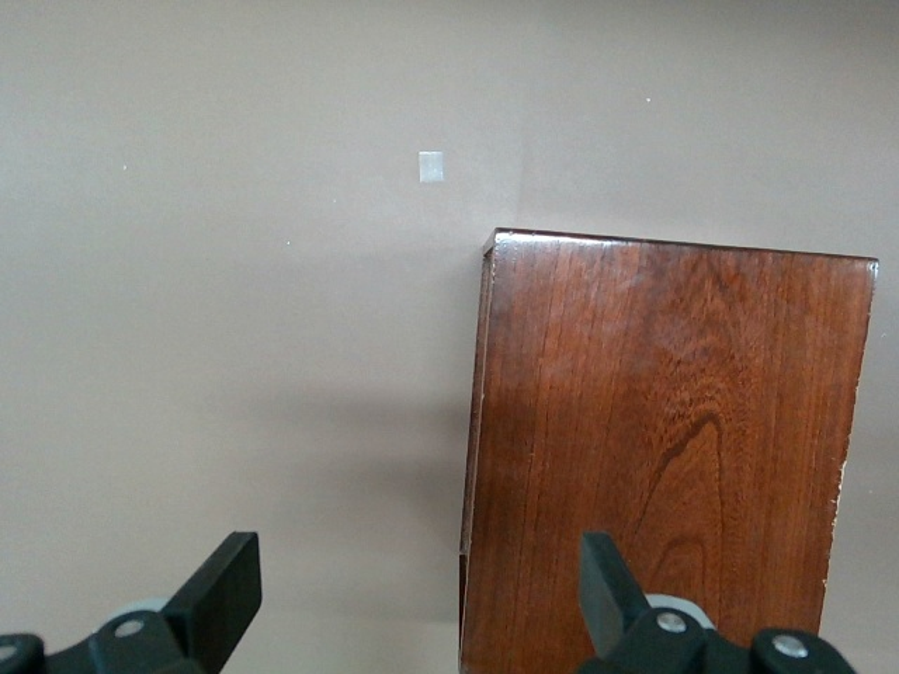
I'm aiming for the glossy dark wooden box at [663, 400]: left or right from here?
right
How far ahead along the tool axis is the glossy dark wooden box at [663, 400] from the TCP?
206 millimetres
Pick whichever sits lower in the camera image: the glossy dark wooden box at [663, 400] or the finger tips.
the finger tips
